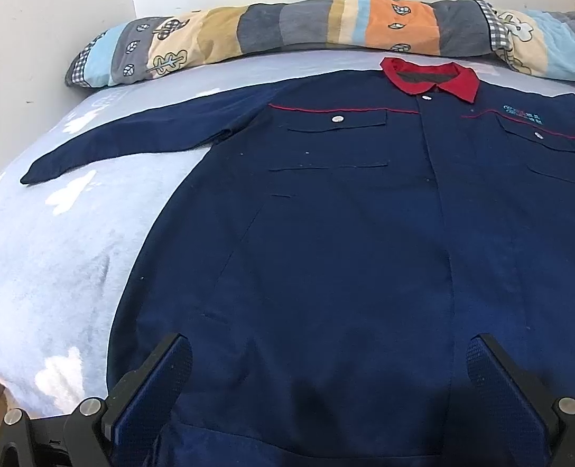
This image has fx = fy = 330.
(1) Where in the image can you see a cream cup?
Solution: no cream cup in this image
